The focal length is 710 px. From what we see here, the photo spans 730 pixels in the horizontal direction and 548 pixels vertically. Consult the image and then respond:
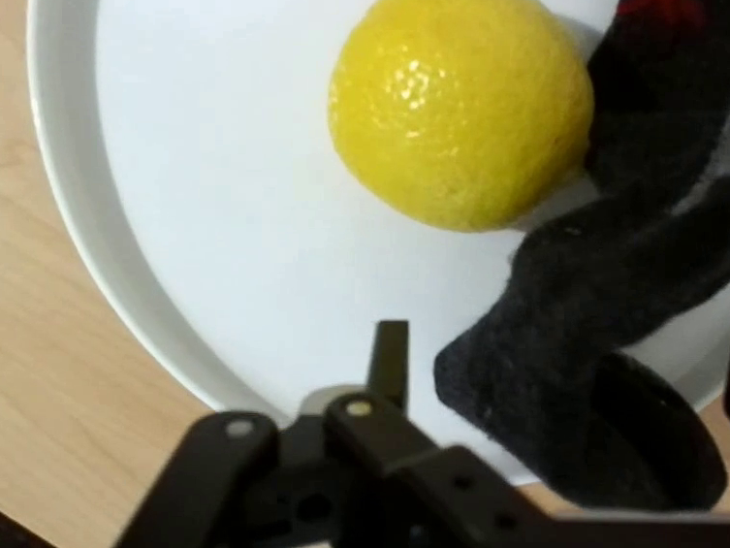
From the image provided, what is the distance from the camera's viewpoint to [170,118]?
0.720 feet

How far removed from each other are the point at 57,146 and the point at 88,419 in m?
0.087

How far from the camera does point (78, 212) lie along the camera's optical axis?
0.704 ft

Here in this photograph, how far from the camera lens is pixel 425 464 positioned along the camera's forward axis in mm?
96

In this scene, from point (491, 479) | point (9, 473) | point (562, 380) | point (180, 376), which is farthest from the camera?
point (9, 473)

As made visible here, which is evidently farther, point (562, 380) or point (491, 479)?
point (562, 380)

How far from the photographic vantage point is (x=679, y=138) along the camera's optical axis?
0.581 feet

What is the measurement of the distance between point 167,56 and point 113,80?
0.055 feet

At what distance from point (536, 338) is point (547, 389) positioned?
0.037ft

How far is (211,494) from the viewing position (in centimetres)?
9.8

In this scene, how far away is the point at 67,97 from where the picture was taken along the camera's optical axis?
0.700 ft

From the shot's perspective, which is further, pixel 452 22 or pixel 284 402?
pixel 284 402

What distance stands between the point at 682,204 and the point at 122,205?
6.30 inches

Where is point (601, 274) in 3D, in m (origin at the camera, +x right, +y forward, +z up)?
(0.048, 0.141, 0.000)

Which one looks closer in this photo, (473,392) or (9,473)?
(473,392)

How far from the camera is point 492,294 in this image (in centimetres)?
23.0

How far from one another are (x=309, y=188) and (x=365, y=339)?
51mm

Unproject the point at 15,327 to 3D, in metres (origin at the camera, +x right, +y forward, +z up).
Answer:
(-0.107, 0.235, -0.017)

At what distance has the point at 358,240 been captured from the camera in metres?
0.227

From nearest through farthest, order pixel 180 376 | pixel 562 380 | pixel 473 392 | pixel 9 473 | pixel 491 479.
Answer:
pixel 491 479 → pixel 562 380 → pixel 473 392 → pixel 180 376 → pixel 9 473

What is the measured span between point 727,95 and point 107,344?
205mm

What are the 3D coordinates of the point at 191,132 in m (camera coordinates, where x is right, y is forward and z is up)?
(-0.051, 0.220, 0.042)

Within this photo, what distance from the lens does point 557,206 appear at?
0.210m
